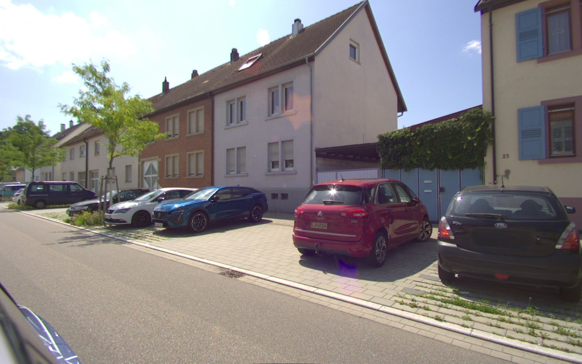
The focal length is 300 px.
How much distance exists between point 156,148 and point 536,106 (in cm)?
2355

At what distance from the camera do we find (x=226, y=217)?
10.8 metres

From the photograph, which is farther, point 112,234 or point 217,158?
point 217,158

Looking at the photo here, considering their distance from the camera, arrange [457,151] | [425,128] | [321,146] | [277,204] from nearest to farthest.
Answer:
[457,151], [425,128], [321,146], [277,204]

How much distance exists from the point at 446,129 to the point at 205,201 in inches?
339

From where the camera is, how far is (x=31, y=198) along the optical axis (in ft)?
71.1

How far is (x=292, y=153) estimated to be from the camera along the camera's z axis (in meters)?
15.3

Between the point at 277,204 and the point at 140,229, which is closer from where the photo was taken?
the point at 140,229

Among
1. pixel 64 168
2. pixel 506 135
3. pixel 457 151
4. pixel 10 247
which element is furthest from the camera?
pixel 64 168

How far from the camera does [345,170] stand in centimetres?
1591

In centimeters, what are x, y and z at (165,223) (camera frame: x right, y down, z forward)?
(-381, 129, 951)

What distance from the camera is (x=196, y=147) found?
811 inches

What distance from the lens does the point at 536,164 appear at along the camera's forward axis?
353 inches

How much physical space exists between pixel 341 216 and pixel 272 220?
303 inches

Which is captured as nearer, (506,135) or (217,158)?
(506,135)

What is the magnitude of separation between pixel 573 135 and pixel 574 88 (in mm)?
1357

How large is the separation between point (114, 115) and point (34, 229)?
5.08 m

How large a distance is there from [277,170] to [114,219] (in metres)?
7.89

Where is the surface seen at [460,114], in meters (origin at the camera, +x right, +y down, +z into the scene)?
(5.88, -2.20, 10.22)

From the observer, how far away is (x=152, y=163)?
25204 millimetres

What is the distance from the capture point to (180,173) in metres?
21.9

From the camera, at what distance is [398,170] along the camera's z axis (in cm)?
1165

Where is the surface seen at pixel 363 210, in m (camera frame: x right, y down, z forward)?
(1.35, 0.51, 5.29)
